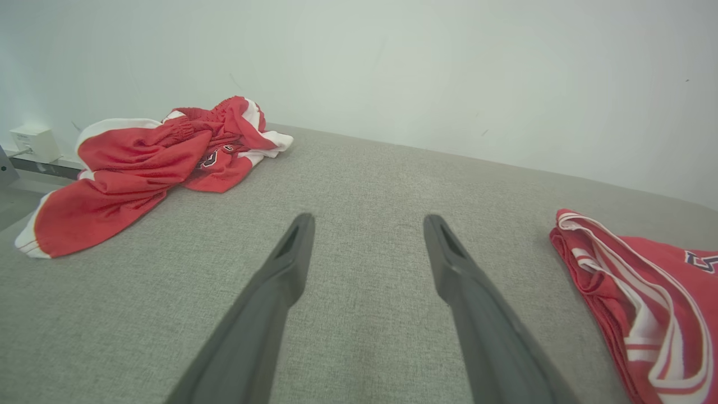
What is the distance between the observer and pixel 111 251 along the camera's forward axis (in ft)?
0.682

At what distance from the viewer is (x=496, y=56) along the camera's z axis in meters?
0.535

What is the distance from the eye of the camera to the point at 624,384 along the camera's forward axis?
0.173 meters

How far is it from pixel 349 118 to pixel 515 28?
37.0 cm

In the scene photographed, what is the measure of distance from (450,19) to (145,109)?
0.733 metres

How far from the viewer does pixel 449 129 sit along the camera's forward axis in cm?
62.0

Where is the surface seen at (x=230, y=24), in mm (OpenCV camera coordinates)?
(-269, -389, 545)

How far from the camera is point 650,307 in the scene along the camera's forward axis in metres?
0.189

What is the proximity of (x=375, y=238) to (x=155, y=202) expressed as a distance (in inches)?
8.27

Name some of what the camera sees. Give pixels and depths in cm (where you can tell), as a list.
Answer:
- small white box (34, 142)
- jersey (645, 303): 19.2 cm
- crumpled garment (146, 163): 24.7 cm

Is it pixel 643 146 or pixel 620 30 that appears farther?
pixel 643 146

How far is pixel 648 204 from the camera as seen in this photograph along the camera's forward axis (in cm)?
39.5

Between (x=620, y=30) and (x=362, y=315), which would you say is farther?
(x=620, y=30)

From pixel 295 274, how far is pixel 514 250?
0.241 metres

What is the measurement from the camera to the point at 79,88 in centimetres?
63.7

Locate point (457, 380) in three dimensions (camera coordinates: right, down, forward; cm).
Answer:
(6.1, 10.5, 16.6)

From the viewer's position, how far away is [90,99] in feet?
2.136

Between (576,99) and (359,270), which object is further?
(576,99)
